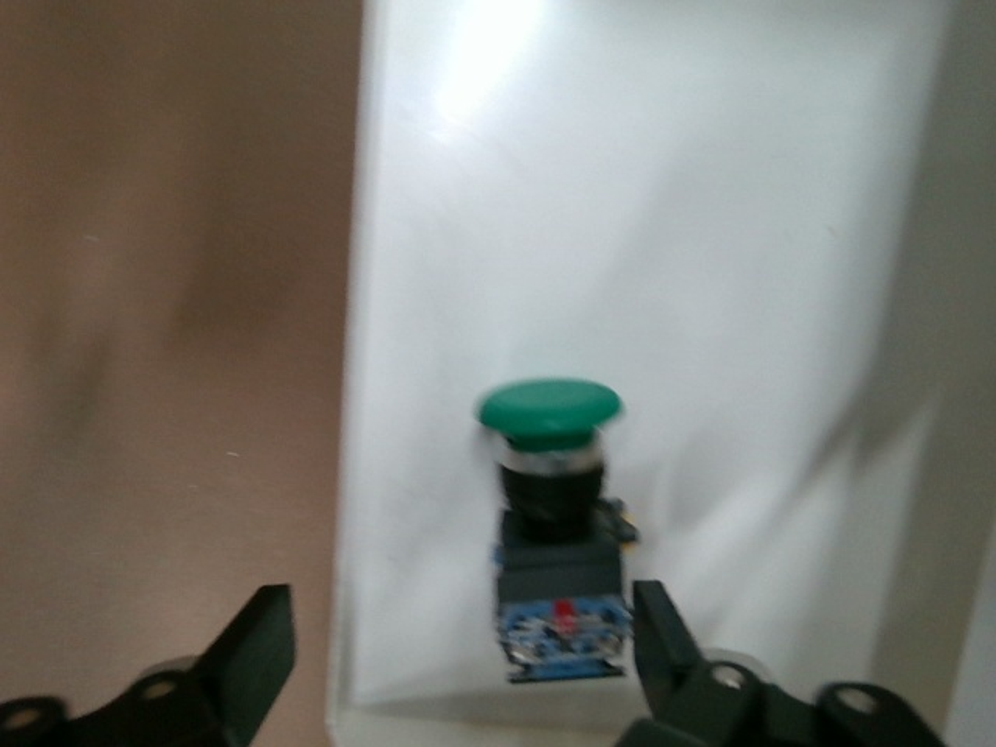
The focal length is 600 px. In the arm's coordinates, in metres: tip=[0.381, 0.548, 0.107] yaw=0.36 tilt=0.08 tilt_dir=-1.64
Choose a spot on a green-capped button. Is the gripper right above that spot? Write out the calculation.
Green-capped button: at (540, 413)
Going straight down, the gripper lands at: (477, 503)
Gap right in the image ~ 0.022 m
Gap up in the image ~ 0.044 m
Image right, in the arm's axes = (cos(yaw), sin(yaw)) = (cos(0.36), sin(0.36)) = (0.936, 0.352)
Image up, in the arm's axes = (-sin(yaw), cos(yaw)) = (-0.352, 0.936)
Move = gap right * image right + gap up * image up = 0.022 * (0.936, 0.352) + 0.044 * (-0.352, 0.936) = (0.005, 0.049) m
Target = tip + move = (0.381, 0.548) + (0.005, 0.049) = (0.386, 0.597) m
Length of the move = sqrt(0.005**2 + 0.049**2) = 0.049 m
Lined up (within 0.02 m)? 0.049 >= 0.02, so no
